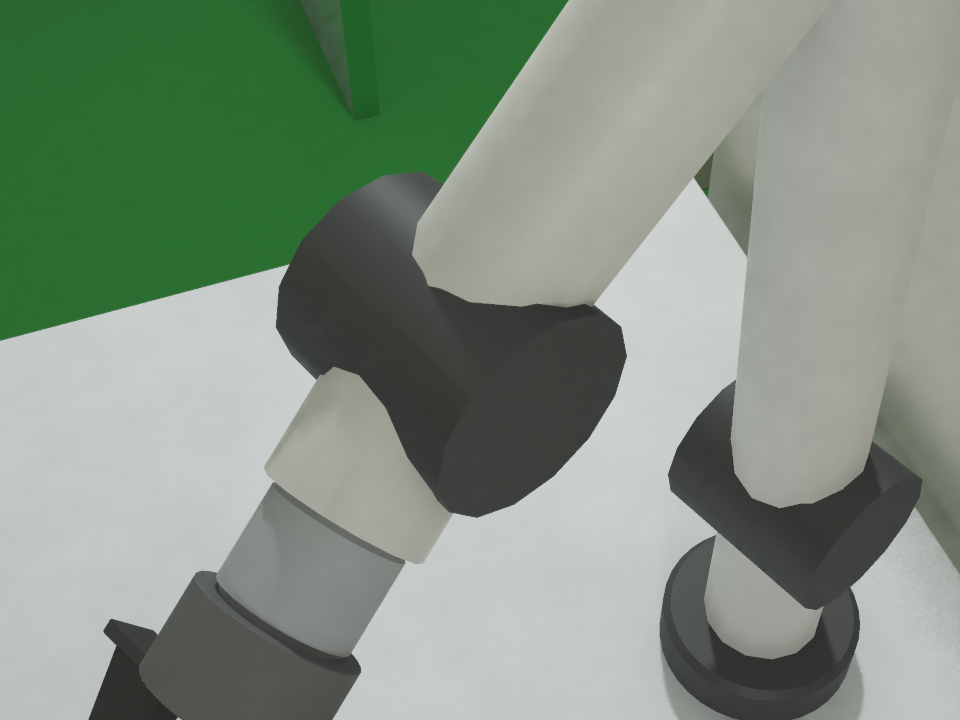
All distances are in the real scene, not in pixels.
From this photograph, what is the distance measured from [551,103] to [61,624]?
21.32 inches

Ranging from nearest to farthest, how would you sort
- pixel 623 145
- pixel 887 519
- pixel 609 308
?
1. pixel 623 145
2. pixel 887 519
3. pixel 609 308

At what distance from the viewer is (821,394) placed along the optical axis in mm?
573

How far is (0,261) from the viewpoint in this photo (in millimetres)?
2216

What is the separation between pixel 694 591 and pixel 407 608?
16.9cm

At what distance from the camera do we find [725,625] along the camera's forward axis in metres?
0.75

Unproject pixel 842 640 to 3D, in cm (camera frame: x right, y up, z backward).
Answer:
(19.8, -15.3, -76.5)

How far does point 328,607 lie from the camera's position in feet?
1.50

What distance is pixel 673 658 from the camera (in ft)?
2.56

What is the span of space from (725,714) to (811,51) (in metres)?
0.44

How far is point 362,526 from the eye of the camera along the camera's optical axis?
450mm

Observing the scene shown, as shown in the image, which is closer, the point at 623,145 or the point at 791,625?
the point at 623,145

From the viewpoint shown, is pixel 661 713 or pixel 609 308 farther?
pixel 609 308

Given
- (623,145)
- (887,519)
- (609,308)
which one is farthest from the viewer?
(609,308)

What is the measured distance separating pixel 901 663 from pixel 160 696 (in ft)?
1.60

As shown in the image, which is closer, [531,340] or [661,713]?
[531,340]

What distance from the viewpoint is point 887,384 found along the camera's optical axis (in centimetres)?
92.4

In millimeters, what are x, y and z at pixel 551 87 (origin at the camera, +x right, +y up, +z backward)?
(21, 81, -414)

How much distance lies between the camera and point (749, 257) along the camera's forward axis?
55.6cm

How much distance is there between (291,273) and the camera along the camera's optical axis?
473 millimetres

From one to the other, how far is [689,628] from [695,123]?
42.8 centimetres

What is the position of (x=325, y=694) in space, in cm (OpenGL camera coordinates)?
(-5.1, -11.0, -45.9)

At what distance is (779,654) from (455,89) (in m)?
1.83
